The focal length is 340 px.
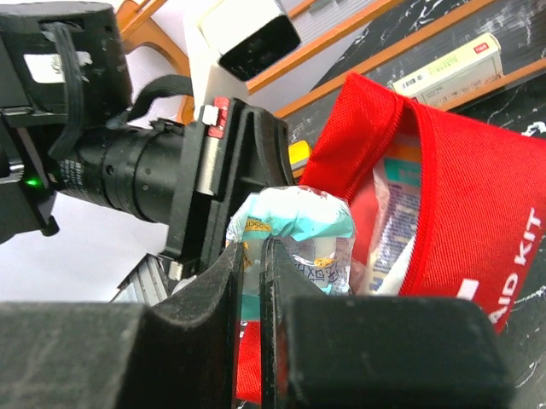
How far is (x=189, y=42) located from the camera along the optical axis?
16.6 centimetres

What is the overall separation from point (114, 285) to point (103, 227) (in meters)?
0.138

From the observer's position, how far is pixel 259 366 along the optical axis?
0.171 metres

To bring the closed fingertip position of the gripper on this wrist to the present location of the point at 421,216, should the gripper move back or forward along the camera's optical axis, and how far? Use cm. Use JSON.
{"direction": "back", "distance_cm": 1.8}

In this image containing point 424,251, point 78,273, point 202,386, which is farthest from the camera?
point 78,273

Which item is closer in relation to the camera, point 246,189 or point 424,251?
point 424,251

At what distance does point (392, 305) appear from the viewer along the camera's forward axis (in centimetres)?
3.4

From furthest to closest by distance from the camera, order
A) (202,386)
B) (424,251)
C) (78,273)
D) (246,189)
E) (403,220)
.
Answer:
(78,273), (246,189), (403,220), (424,251), (202,386)

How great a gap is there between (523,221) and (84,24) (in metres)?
0.220

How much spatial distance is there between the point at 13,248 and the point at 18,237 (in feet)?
0.079

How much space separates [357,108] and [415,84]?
0.307 meters

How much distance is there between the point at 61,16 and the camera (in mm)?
153

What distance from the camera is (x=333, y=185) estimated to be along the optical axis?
6.78 inches

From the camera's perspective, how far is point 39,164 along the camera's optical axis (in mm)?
194

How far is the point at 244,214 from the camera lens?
136mm

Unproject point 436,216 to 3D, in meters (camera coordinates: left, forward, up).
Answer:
(-0.064, 0.131, -0.004)

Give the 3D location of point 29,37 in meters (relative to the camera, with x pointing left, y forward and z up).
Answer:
(0.114, 0.155, 0.079)

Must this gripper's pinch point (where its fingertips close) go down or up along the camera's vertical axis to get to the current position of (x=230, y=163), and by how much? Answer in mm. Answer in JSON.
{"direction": "up", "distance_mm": 40}

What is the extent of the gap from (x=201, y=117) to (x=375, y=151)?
0.279 ft

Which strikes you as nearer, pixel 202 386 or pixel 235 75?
pixel 202 386

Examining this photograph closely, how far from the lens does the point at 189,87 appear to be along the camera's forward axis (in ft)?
0.576

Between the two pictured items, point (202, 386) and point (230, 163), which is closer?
point (202, 386)

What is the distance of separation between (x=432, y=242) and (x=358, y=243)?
1.62 inches

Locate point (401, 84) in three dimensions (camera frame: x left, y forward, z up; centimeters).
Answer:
(-15.8, 41.2, 15.2)

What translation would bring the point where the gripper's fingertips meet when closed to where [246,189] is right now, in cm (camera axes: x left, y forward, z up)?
(0.7, 3.2, 2.6)

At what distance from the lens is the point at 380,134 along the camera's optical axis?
14.7cm

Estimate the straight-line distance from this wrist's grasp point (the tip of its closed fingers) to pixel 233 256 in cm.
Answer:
3.3
